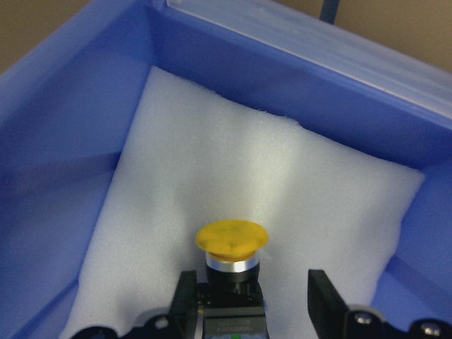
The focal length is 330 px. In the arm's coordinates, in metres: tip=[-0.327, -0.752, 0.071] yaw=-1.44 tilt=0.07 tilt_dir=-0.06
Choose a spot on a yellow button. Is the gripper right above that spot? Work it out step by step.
Yellow button: pixel (231, 241)
Where the gripper would land: (249, 279)
Offset right in the image ≈ -0.010 m
Offset up in the image ≈ 0.019 m
Image right, in the arm's axes = (cos(yaw), sin(yaw)) = (cos(-1.44), sin(-1.44)) = (0.130, -0.991)
Image up, in the arm's axes = (-sin(yaw), cos(yaw)) = (0.991, 0.130)
Move = offset right × image right + offset up × image up = -0.010 × (0.130, -0.991) + 0.019 × (0.991, 0.130) = (0.018, 0.012) m
Target = tip + move = (-0.327, -0.752) + (0.018, 0.012) = (-0.309, -0.740) m
Distance to move = √(0.018² + 0.012²) = 0.022 m
Lined up (within 0.02 m)? 0.022 ≥ 0.02, so no
